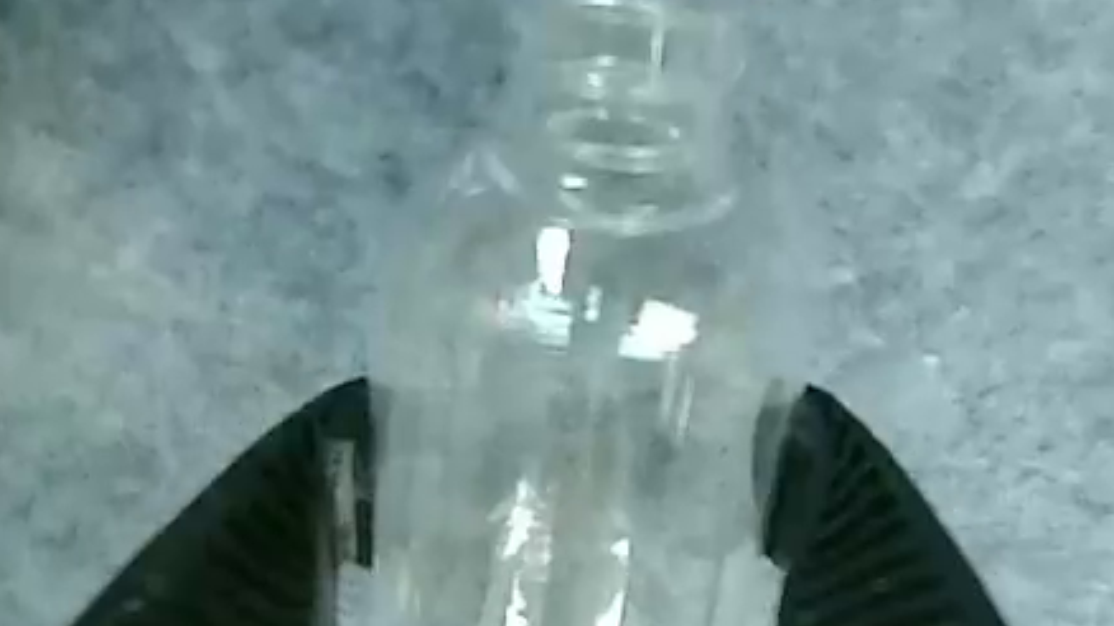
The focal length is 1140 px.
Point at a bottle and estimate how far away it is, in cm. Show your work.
Pixel: (565, 372)
Edge pixels: (374, 380), (763, 390)
Span in the image = √((763 − 374)² + (390 − 380)²) = 389 px
True span ≈ 4.4 cm
Distance = focal length × true span / span in the image = 1140 × 4.4 / 389 = 12.9 cm
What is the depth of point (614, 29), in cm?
11.0
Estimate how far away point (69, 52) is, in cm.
11.9
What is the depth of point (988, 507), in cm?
14.1
